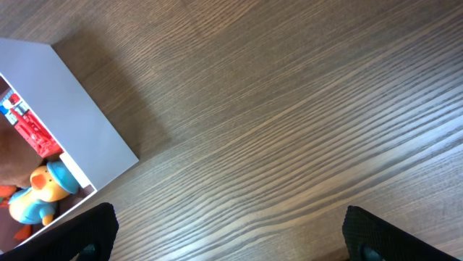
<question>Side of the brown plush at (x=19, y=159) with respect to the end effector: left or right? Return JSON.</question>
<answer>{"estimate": "left"}</answer>
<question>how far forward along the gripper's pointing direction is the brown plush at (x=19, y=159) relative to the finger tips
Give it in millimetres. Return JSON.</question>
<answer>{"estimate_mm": 177}</answer>
